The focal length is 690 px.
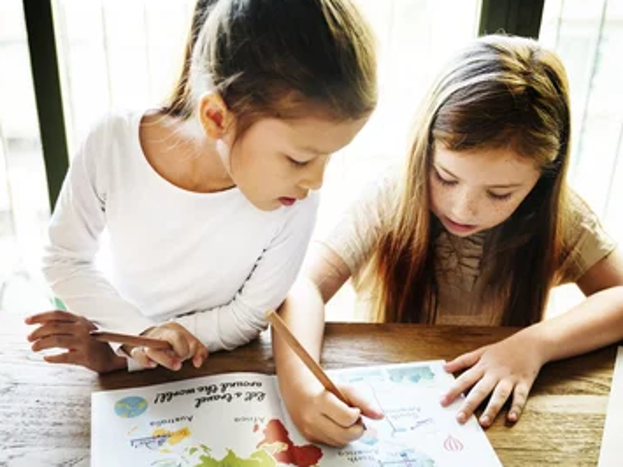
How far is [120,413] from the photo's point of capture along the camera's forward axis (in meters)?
0.80

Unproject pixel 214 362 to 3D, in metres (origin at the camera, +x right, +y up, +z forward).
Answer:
(-0.13, -0.18, 0.92)

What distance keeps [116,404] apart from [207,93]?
1.31 ft

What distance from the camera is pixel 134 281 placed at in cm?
114

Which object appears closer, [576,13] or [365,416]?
[365,416]

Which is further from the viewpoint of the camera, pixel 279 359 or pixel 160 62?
pixel 160 62

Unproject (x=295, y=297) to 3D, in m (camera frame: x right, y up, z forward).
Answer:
(-0.03, -0.10, 1.07)

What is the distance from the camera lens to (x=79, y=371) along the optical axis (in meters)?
0.88

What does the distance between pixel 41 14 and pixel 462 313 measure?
1.12 meters

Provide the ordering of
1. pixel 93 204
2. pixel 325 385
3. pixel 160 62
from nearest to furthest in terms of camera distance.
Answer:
pixel 325 385, pixel 93 204, pixel 160 62

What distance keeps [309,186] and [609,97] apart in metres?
1.41

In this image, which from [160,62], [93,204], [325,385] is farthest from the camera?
[160,62]

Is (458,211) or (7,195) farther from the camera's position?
(7,195)

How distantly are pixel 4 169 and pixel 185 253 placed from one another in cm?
122

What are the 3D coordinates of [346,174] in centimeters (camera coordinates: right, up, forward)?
(10, 17, 200)

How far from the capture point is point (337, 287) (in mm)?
1217

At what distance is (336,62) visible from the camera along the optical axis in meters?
0.82

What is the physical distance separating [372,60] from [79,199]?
0.47 metres

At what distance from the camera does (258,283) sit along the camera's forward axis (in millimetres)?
1028

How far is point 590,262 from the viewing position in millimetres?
1201

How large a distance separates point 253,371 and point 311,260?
0.34 m

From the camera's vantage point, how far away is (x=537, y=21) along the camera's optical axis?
1.54 m

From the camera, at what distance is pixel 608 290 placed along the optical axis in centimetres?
109
